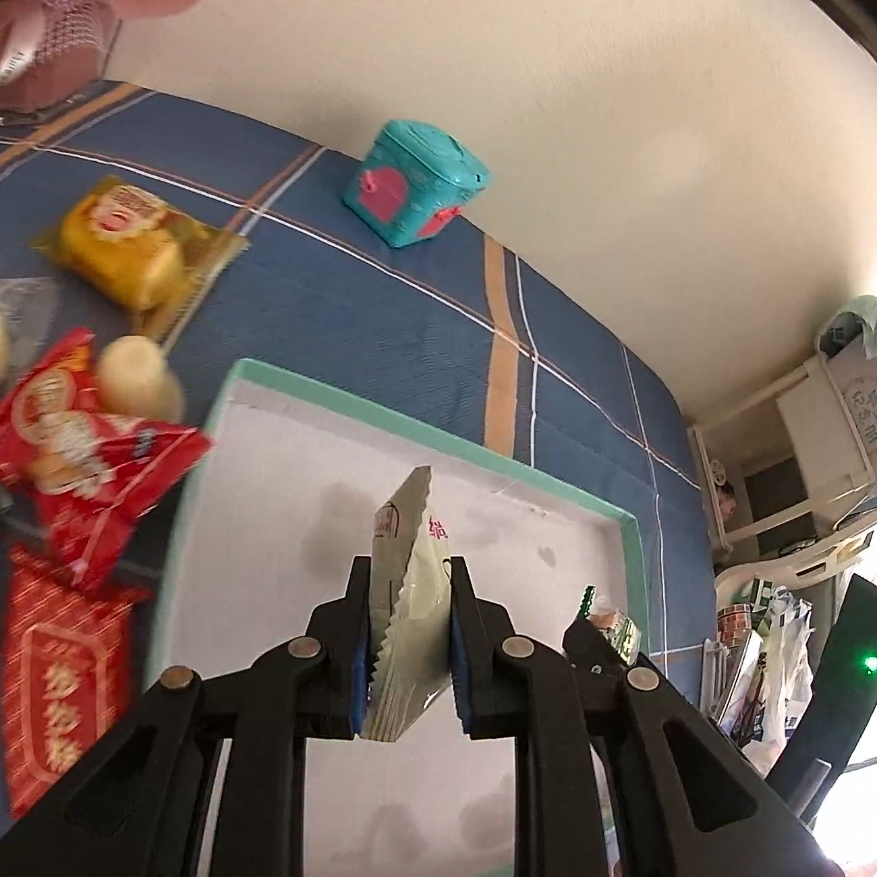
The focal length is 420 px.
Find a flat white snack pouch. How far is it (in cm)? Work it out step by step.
Pixel: (410, 594)
Edges: (368, 601), (450, 607)
Size in pixels = sqrt((450 - 368)^2 + (607 - 601)^2) = 82 px
Actual size ≈ 1.9 cm
Distance from the camera = focal length * actual size / size in pixels = 420 * 1.9 / 82 = 9.7 cm
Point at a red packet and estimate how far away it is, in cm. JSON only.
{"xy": [83, 446], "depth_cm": 10.7}
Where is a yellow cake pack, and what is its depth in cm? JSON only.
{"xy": [137, 250], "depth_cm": 14.7}
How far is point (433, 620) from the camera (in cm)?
9.2
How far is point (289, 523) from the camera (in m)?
0.179
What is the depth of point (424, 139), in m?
0.245
